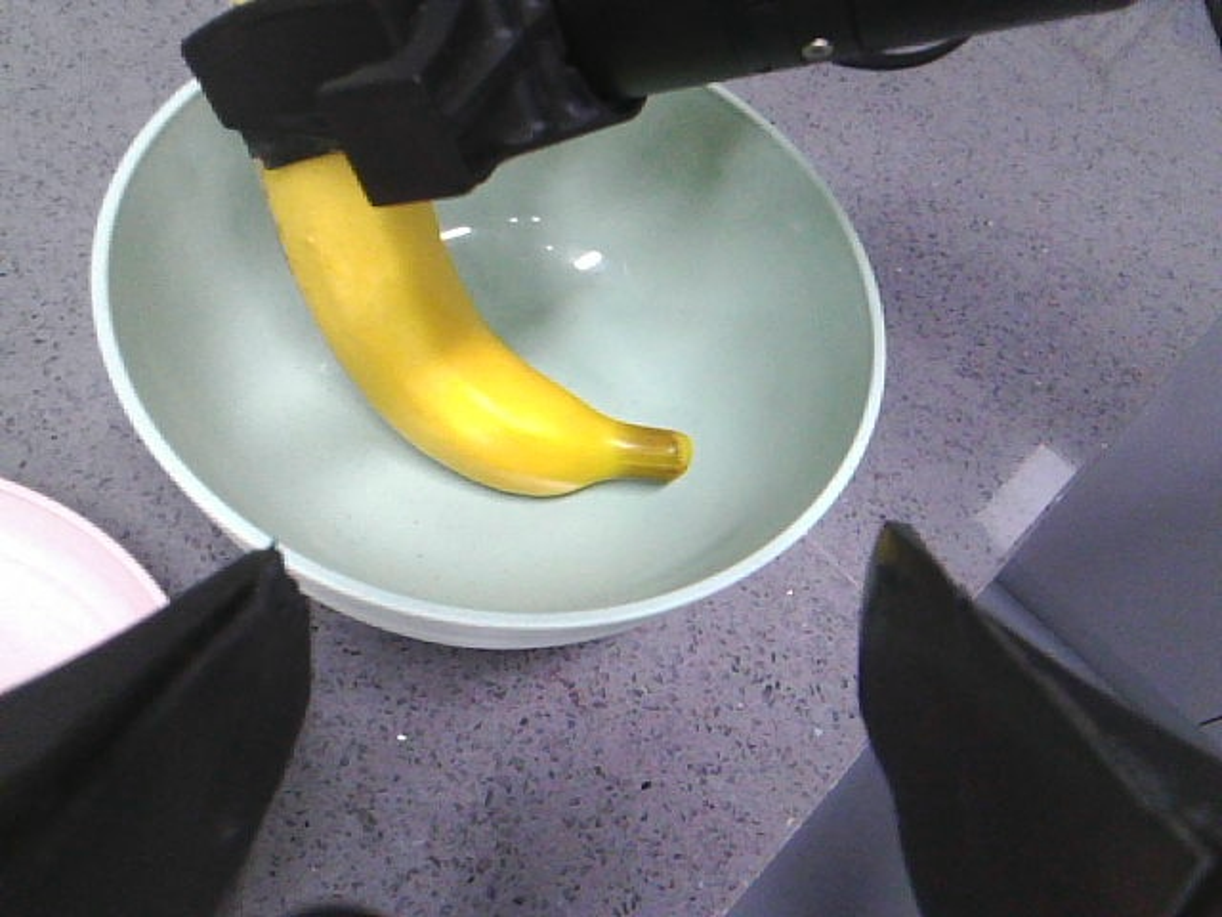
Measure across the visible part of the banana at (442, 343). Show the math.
Physical size ≈ 12.1 cm
Endpoints: (262, 179), (595, 482)
Apparent size = √((595 − 262)² + (482 − 179)²) = 450 px
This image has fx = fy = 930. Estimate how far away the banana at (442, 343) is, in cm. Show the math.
Distance from the camera = focal length × physical size ÷ apparent size = 930 × 12.1 ÷ 450 = 25.0 cm
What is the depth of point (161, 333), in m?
0.23
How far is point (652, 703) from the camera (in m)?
0.28
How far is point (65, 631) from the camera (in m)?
0.24
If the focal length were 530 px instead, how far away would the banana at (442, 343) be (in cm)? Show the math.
Distance from the camera = focal length × physical size ÷ apparent size = 530 × 12.1 ÷ 450 = 14.3 cm
